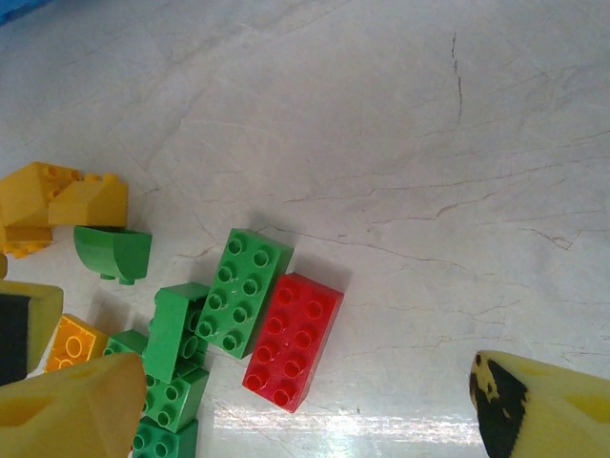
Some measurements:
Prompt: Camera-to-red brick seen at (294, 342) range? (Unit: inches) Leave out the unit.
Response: 7.3

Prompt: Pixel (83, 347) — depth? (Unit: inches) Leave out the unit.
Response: 9.1

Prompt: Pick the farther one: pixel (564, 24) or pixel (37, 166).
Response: pixel (37, 166)

